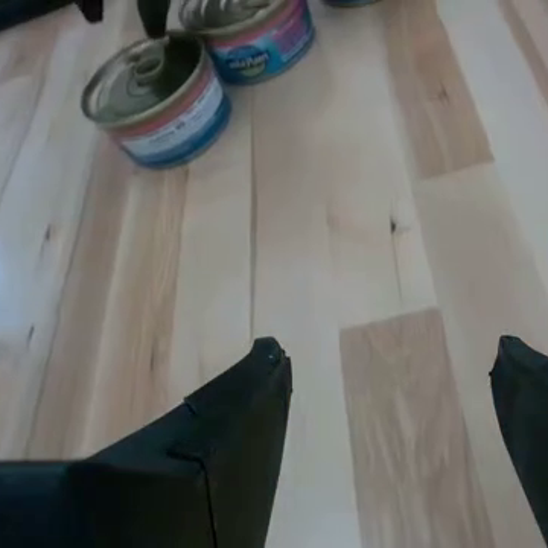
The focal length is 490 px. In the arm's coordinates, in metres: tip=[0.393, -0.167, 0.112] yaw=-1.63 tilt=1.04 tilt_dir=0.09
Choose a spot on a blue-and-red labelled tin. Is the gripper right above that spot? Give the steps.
Blue-and-red labelled tin: pixel (154, 99)
Spot straight below the gripper: (437, 485)
Error right in the picture ≈ -0.136 m
Error up in the picture ≈ 0.211 m
Picture right, in the arm's axes = (cos(yaw), sin(yaw)) = (cos(-1.63), sin(-1.63)) = (-0.059, -0.998)
Picture up, in the arm's axes = (-sin(yaw), cos(yaw)) = (0.998, -0.059)
Move = error right × picture right + error up × picture up = -0.136 × (-0.059, -0.998) + 0.211 × (0.998, -0.059) = (0.219, 0.123) m
Target = tip + move = (0.393, -0.167) + (0.219, 0.123) = (0.612, -0.044) m
Length of the move = √(0.219² + 0.123²) = 0.251 m
Lined up (within 0.02 m)? 0.251 ≥ 0.02, so no
